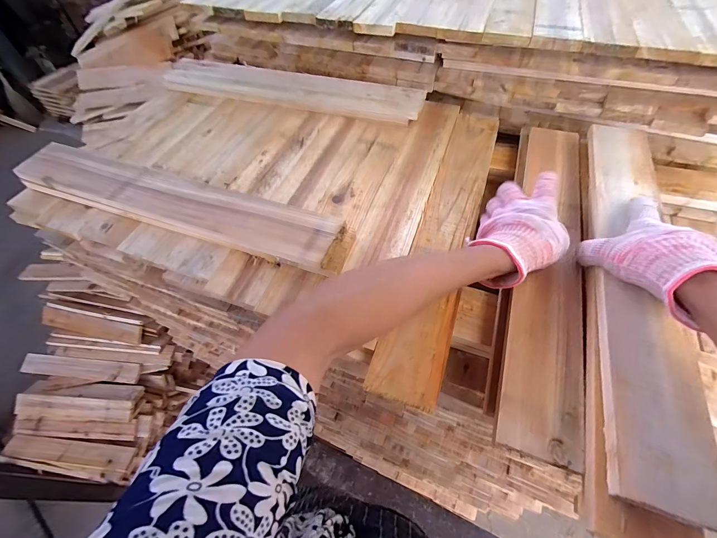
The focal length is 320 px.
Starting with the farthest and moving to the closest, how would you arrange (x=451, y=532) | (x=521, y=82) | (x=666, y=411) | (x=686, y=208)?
1. (x=451, y=532)
2. (x=521, y=82)
3. (x=686, y=208)
4. (x=666, y=411)

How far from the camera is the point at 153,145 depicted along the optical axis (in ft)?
1.761

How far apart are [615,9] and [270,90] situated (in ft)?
1.981

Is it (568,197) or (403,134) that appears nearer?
(568,197)

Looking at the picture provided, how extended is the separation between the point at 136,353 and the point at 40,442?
43.8cm

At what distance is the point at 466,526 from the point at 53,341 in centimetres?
159.9

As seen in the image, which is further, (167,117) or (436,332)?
(167,117)

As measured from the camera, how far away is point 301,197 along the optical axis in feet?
1.542

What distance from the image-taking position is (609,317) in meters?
0.317

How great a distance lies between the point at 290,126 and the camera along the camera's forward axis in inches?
22.17

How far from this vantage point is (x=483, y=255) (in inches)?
13.50

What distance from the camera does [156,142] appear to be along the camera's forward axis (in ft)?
1.775

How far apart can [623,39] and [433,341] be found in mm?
526

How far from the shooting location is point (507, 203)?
16.27 inches

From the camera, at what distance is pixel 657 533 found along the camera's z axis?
23.4 centimetres

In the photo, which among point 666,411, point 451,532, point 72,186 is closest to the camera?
point 666,411

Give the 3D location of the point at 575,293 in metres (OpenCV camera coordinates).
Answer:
(0.246, 0.028, 0.366)

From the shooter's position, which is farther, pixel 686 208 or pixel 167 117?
pixel 167 117

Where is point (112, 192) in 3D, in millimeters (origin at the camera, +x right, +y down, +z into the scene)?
(-329, -102, 431)

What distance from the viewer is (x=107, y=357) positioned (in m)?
1.182

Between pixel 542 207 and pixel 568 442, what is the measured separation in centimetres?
24.4

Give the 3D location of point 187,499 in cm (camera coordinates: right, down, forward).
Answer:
(-8.3, 11.2, 15.6)

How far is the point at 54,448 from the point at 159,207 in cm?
129.2
